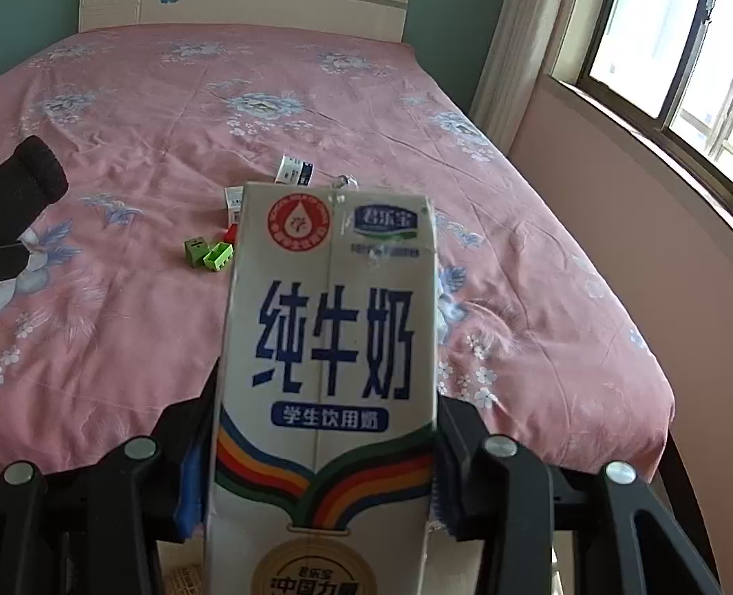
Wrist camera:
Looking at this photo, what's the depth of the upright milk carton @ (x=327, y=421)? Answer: 86 mm
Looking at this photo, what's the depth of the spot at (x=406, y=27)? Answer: 1996 mm
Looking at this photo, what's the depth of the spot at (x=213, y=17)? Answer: 1727 mm
